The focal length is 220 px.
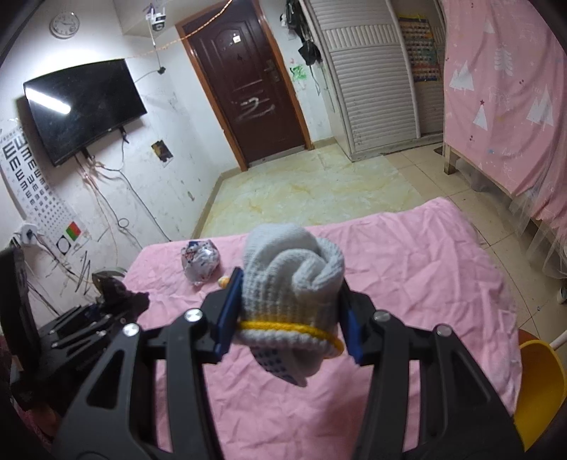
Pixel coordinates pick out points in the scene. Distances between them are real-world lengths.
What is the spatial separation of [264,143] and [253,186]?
0.614 meters

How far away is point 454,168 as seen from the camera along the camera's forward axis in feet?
4.287

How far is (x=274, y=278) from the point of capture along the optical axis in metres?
0.090

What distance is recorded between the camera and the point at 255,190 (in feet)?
6.925

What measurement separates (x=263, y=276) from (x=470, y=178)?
173.9cm

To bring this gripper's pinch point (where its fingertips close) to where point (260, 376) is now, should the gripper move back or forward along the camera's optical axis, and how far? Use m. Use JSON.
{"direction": "forward", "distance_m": 0.032}

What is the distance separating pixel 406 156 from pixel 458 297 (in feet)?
6.371

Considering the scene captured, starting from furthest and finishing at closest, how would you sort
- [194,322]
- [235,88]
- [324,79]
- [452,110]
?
1. [235,88]
2. [324,79]
3. [452,110]
4. [194,322]

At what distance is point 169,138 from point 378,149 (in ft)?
6.322

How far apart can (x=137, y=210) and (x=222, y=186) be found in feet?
4.492

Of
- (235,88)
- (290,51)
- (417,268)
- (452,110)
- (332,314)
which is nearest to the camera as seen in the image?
(332,314)

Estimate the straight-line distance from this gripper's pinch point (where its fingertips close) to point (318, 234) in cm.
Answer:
15.0

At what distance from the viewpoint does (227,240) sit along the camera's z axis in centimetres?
33.2

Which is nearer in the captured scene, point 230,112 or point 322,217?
point 322,217

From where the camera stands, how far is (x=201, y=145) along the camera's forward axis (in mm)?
2270

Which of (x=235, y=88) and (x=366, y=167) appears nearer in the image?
(x=366, y=167)

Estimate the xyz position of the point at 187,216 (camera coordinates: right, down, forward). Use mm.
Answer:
(-847, -62, 1720)

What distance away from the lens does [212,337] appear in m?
0.069

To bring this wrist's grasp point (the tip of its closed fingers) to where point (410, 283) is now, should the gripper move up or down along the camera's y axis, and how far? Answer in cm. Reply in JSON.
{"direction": "down", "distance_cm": 2.1}

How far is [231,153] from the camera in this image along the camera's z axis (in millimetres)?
2449

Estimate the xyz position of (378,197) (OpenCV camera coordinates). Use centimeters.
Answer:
(64.3, -18.2, 144.1)

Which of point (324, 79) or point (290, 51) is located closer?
point (324, 79)

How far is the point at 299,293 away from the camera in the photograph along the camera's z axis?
8.7 centimetres

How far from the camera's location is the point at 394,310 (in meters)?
0.168

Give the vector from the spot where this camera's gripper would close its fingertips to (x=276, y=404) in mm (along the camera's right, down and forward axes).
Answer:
(-10, 115, 7)

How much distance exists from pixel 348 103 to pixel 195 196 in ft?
5.273

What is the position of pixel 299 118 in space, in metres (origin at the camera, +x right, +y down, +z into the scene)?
(0.134, -1.149, 2.202)
